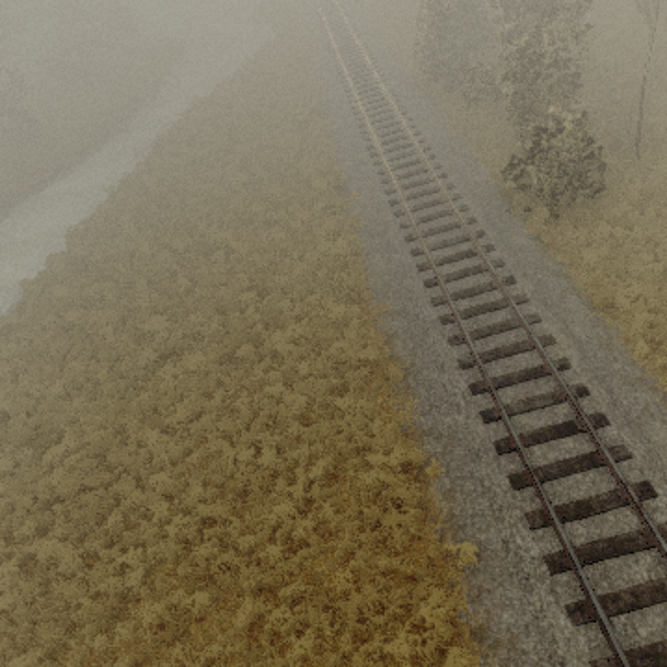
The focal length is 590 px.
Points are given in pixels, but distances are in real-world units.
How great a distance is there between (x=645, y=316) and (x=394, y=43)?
33.7 meters

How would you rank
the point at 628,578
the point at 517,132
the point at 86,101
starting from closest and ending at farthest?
the point at 628,578, the point at 517,132, the point at 86,101

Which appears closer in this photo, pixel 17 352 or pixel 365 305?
pixel 365 305

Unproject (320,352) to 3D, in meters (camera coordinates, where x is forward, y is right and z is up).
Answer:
(18.16, -0.36, -0.63)

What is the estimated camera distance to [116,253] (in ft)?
87.5

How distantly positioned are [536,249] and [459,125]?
12.0 meters

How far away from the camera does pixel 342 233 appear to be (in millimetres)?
23316

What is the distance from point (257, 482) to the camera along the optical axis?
14.3 metres

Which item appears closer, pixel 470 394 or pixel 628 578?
pixel 628 578

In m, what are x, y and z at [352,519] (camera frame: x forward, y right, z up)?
(12.89, 0.43, -4.18)

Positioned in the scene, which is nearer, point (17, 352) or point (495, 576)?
point (495, 576)

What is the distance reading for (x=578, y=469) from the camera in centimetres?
1175

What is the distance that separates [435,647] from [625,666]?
322cm

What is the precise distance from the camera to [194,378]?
18566 millimetres

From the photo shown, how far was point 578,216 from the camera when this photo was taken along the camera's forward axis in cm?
1982

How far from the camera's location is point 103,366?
2023 cm

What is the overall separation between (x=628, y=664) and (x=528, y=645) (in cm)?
160

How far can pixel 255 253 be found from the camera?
78.3ft

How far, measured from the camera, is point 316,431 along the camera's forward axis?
15299 millimetres

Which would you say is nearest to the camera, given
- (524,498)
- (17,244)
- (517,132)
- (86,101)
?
(524,498)

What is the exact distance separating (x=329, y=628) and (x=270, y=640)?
1.27m
